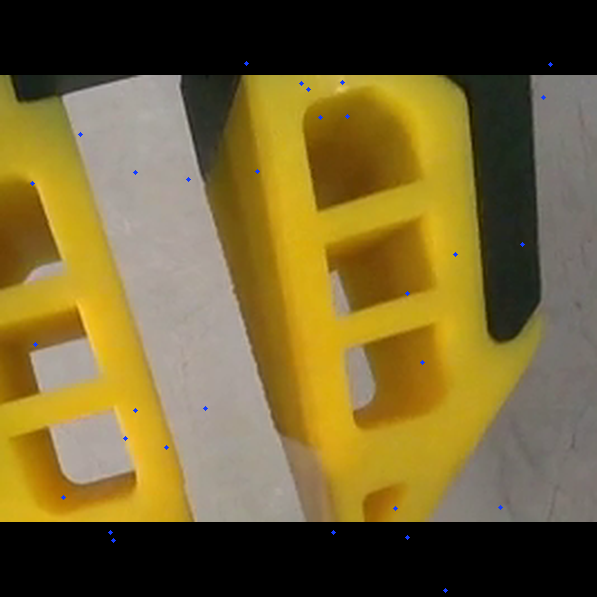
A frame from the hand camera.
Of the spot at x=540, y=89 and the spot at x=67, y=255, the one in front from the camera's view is the spot at x=67, y=255.
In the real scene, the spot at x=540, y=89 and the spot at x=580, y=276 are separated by 3.0 inches, point to point.
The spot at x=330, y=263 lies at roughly 3.7 inches from the camera.
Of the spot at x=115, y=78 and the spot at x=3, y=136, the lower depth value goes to the spot at x=3, y=136.
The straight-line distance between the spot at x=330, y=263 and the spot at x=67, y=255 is 1.1 inches.
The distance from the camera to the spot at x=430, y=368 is 3.8 inches.
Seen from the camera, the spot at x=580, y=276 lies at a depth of 12.4 inches.
